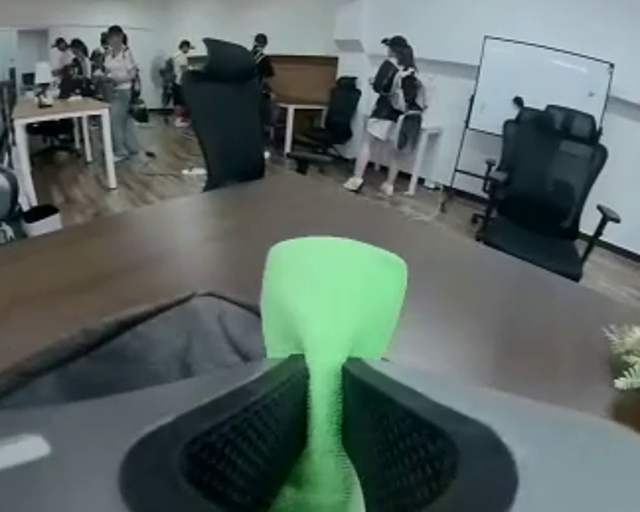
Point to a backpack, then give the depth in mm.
(119, 352), 209 millimeters
